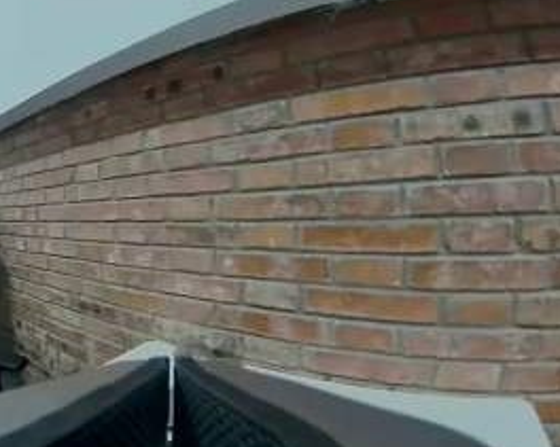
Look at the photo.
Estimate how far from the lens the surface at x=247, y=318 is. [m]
The surface at x=247, y=318 sits about 0.67 m away.
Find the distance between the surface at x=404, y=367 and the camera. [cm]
Around 57 cm.
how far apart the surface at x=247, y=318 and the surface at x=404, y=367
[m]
That's roughly 0.31 m.
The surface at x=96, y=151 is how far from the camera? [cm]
It's 78 cm away.
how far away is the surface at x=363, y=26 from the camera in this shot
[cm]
Depth: 54 cm.
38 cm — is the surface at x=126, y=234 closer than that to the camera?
No.
